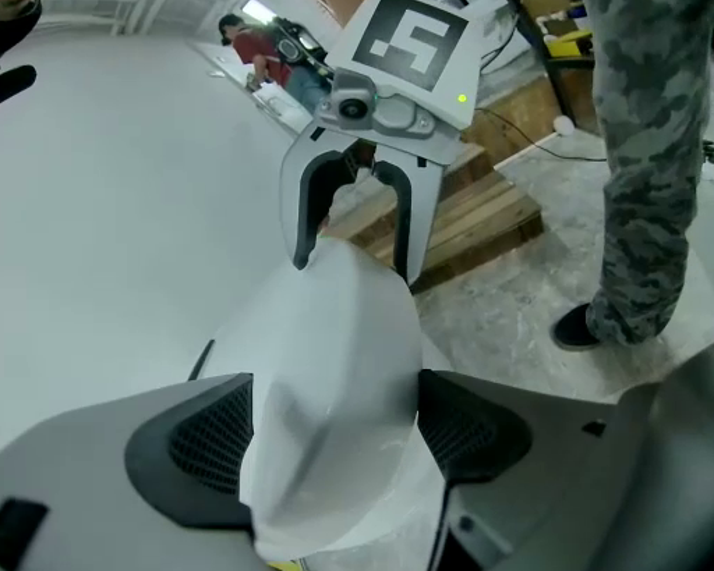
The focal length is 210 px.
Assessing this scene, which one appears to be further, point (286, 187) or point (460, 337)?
point (460, 337)

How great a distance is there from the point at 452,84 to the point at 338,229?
1198 millimetres

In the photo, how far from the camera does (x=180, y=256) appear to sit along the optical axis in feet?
1.975

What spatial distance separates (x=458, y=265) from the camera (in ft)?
2.350

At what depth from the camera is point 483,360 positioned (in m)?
0.543

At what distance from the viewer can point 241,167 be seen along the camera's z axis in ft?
3.317

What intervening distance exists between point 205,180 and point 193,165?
4.21 inches

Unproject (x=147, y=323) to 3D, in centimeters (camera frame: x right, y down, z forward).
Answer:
(-61.3, 12.9, 45.1)

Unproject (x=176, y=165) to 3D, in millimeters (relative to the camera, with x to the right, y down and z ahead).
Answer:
(-815, -539, 665)

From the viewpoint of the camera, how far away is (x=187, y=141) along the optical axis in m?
0.739

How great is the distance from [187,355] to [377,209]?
1.022 metres

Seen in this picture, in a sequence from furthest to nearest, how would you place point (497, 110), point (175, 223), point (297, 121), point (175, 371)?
point (297, 121), point (497, 110), point (175, 223), point (175, 371)

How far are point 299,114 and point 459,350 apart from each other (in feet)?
8.644

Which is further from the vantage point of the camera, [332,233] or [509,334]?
[332,233]

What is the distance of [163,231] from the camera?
1.866ft

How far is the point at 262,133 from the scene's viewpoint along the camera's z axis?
51.99 inches

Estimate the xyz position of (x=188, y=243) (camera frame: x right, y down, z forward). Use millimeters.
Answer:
(-632, -152, 643)

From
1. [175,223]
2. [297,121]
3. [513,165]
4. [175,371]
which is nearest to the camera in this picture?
[175,371]

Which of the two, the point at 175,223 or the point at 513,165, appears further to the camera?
the point at 513,165

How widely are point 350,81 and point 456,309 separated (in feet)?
2.355

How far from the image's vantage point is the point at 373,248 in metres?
1.060

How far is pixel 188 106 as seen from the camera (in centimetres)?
78.5

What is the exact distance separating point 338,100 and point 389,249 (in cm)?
88.8
